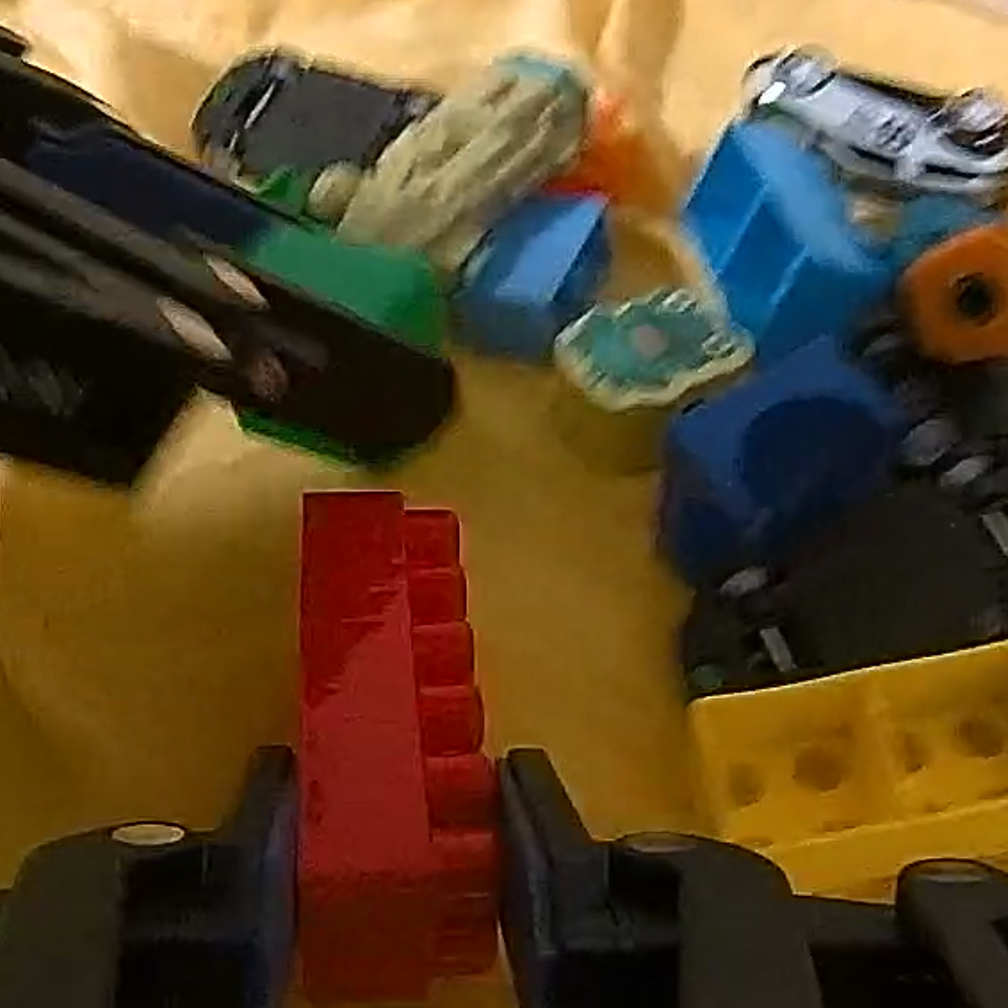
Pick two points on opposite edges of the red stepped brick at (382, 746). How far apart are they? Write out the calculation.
Real span ≈ 1.9 cm
Edge pixels: (296, 747), (481, 745)
Span in the image = √((481 − 296)² + (747 − 745)²) = 185 px
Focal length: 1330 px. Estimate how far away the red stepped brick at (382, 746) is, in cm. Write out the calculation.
Distance = focal length × real span / span in the image = 1330 × 1.9 / 185 = 13.7 cm
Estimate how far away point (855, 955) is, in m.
0.086
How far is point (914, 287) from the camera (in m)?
0.205
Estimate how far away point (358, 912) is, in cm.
11.6
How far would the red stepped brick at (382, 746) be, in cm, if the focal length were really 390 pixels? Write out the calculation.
Distance = focal length × real span / span in the image = 390 × 1.9 / 185 = 4.0 cm
